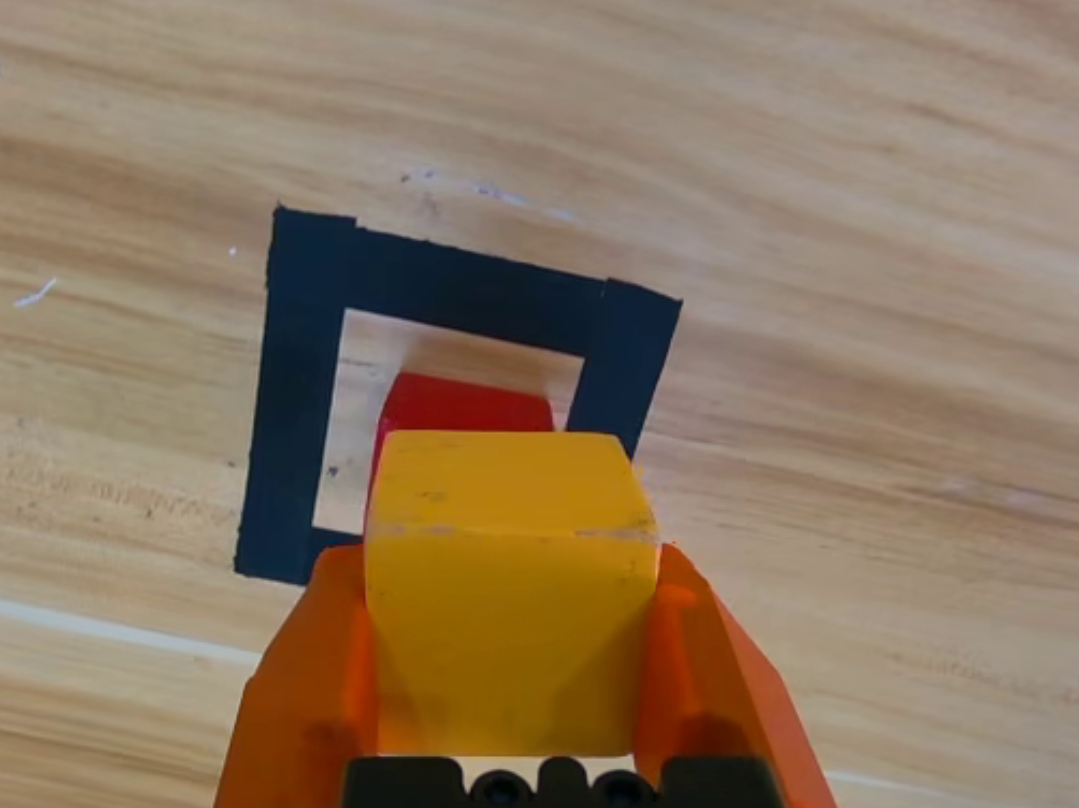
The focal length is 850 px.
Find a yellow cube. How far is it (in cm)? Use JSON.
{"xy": [512, 542], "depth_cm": 12.0}
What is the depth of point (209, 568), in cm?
24.7
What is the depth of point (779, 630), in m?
0.25
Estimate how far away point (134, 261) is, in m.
0.21
